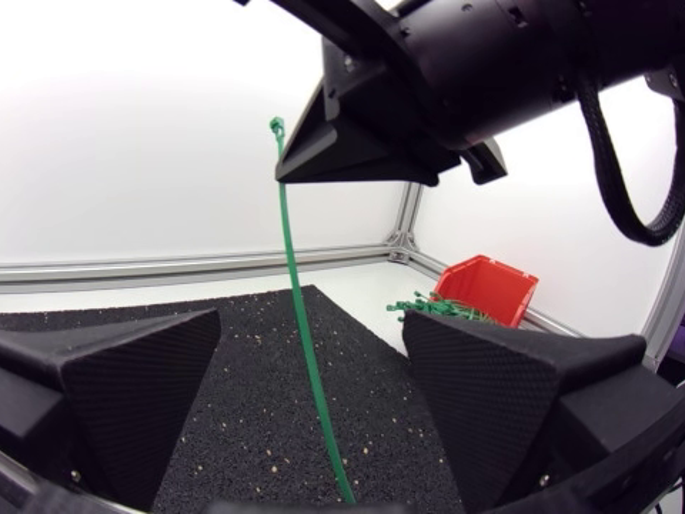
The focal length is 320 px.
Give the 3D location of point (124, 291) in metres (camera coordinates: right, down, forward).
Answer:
(-0.350, 0.064, 0.439)

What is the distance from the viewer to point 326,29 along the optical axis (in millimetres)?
77

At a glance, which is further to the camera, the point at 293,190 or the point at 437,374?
the point at 293,190

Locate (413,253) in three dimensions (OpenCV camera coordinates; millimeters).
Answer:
(192, -8, 865)

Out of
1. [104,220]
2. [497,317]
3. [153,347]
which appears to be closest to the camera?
[153,347]

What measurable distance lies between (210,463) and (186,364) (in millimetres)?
225

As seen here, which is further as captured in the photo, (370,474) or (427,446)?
(427,446)

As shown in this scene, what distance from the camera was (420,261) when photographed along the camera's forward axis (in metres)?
0.850

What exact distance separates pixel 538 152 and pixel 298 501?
2.471 ft

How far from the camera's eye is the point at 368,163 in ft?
0.427

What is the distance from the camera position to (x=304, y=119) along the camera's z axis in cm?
14.1

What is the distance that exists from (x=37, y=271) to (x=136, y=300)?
183 millimetres

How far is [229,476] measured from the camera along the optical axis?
0.217 m

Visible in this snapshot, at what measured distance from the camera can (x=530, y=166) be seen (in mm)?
628

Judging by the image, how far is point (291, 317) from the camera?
0.489 m

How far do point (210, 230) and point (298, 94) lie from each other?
317 millimetres

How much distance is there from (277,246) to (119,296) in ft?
1.149

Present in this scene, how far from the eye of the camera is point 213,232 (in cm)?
57.7

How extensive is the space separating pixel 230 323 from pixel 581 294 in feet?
2.266

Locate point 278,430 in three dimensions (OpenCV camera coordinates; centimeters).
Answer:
(-5.8, 17.2, 28.3)

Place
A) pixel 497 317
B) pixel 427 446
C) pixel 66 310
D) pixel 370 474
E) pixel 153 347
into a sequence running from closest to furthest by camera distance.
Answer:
pixel 153 347 < pixel 370 474 < pixel 427 446 < pixel 66 310 < pixel 497 317

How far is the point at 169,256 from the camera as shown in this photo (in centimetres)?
52.5

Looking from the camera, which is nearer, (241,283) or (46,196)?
(46,196)
